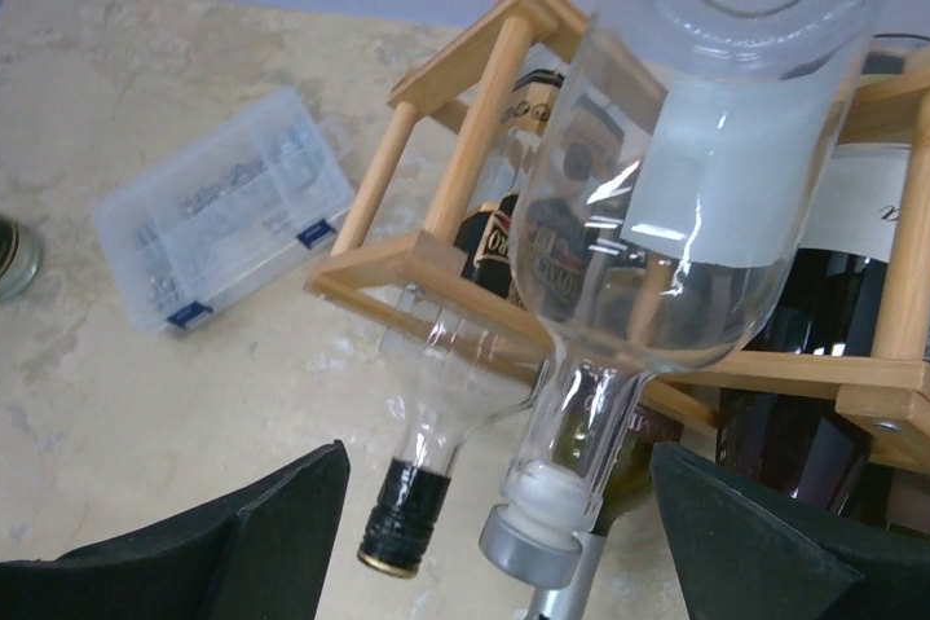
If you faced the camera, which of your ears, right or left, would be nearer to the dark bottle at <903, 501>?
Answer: left
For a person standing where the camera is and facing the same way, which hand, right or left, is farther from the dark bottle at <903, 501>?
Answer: left
